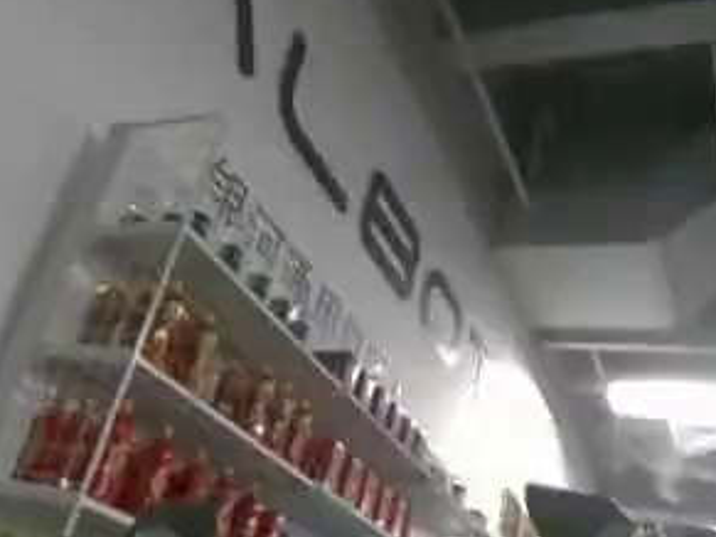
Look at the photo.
- Work out how far the spot at column 353, row 346 is from the camera's viewpoint.
[A] 693 centimeters [B] 488 centimeters [C] 343 centimeters [D] 984 centimeters
- C
- Give me the range from the camera to the spot at column 47, row 220.
[A] 140 centimeters [B] 198 centimeters
- B
- Estimate depth: the spot at column 257, row 412.
[A] 766 centimeters [B] 417 centimeters [C] 124 centimeters [D] 227 centimeters
- D
- Estimate how far from the lens the spot at column 557, row 117 is.
[A] 1166 centimeters [B] 530 centimeters
- B
- depth of the spot at column 318, row 178
[A] 92 centimeters [B] 318 centimeters [C] 49 centimeters [D] 171 centimeters
- B
- Tell me the distance from the viewpoint to the spot at column 353, row 62.
[A] 639 centimeters [B] 345 centimeters [C] 186 centimeters
- B
- How far does the spot at column 166, row 77 lie from the point of view of this shot?
[A] 238 centimeters [B] 143 centimeters
- A
